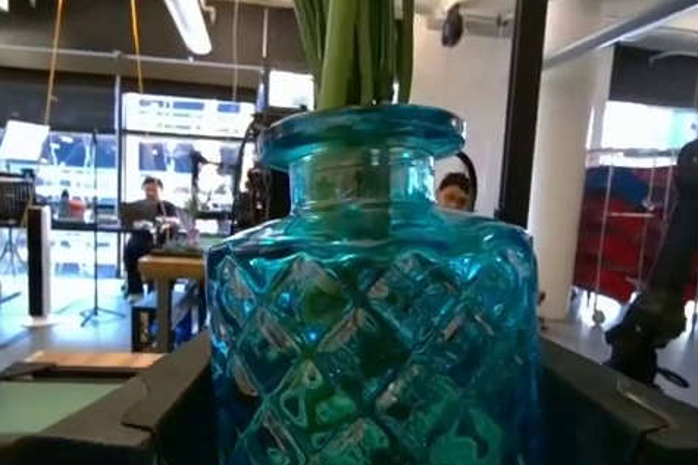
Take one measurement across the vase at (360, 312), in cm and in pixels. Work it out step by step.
Actual size: about 5.5 cm
Edge pixels: (212, 314), (536, 310)
Size in the image = sqrt((536 - 212)^2 + (314 - 310)^2) = 324 px
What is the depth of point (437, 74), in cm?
418.9
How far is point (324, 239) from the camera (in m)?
0.08
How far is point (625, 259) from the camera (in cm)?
424.4
